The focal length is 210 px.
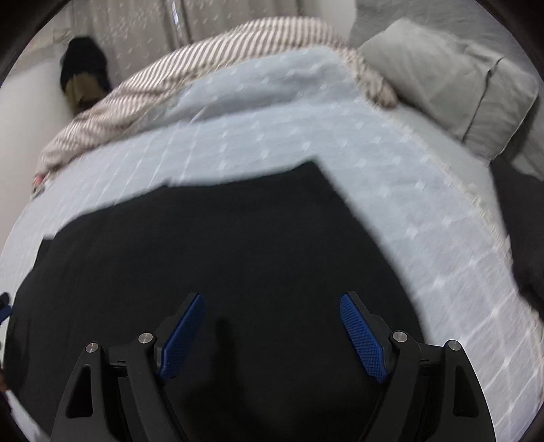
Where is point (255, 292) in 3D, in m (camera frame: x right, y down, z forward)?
(-0.014, 0.043, 0.156)

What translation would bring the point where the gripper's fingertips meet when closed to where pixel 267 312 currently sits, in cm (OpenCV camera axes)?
(-0.6, 1.8, 1.5)

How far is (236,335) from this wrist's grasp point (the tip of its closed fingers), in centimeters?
4.2

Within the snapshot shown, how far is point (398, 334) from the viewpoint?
2.75 inches

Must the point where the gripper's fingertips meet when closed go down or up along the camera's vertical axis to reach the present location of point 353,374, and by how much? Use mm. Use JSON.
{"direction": "down", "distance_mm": 50}

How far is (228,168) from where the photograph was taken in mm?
305

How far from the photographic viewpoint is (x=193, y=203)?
0.240m

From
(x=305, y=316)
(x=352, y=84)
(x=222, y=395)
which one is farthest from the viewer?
(x=352, y=84)

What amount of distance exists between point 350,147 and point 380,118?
16.5 centimetres

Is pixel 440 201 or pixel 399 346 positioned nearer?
pixel 399 346

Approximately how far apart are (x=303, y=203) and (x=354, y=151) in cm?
17.2

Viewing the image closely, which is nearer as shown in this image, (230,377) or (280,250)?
(230,377)

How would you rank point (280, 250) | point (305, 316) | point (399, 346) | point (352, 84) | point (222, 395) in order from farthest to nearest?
point (352, 84), point (280, 250), point (305, 316), point (222, 395), point (399, 346)

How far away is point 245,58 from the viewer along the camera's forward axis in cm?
44.5

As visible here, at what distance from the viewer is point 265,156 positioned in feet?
1.035

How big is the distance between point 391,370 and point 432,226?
0.729 feet

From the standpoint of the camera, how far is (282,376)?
4.38 inches

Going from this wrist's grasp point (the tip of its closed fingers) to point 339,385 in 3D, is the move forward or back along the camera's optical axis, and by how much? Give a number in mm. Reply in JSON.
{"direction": "back", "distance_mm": 27}

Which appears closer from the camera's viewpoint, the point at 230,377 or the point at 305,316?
the point at 230,377

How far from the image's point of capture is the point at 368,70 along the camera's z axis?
1.338ft

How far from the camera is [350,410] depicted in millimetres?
89

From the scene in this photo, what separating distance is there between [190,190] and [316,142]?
0.221 m

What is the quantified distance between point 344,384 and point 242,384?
0.064 metres

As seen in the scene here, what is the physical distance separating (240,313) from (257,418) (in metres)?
0.077

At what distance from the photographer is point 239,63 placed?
0.443 meters

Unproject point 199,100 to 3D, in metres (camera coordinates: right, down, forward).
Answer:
(-0.208, -0.376, 0.468)

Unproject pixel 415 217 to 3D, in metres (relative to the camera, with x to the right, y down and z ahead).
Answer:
(0.172, -0.024, 0.216)
